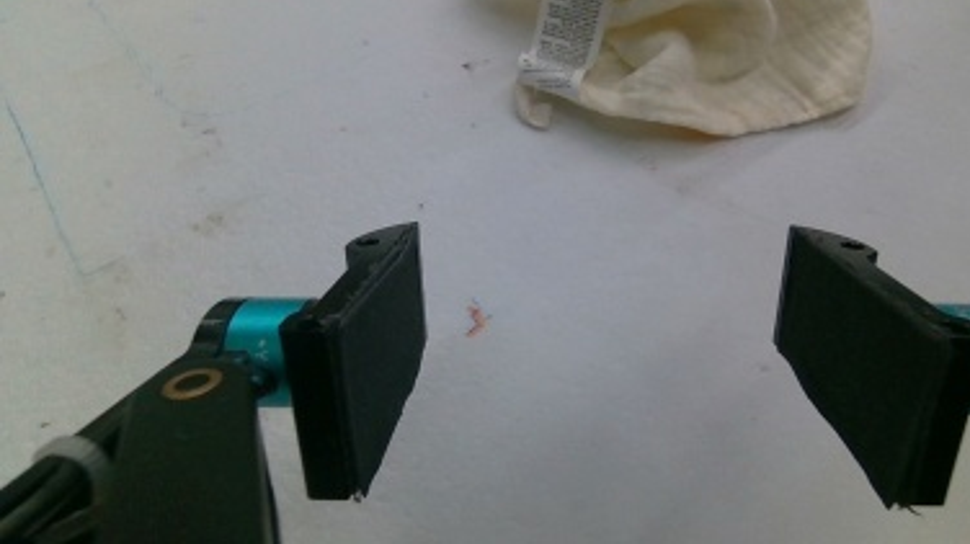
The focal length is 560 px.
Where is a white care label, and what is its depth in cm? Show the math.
Pixel: (576, 6)
Edge pixels: (539, 12), (602, 35)
Apparent span = sqrt((602 - 539)^2 + (35 - 12)^2) = 67 px
Physical span: about 2.9 cm
Depth = focal length * physical span / apparent span = 560 * 2.9 / 67 = 24.2 cm
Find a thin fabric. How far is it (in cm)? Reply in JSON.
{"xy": [733, 55], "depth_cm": 23.4}
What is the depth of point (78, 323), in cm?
17.6
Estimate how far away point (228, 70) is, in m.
0.263
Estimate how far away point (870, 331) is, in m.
0.079
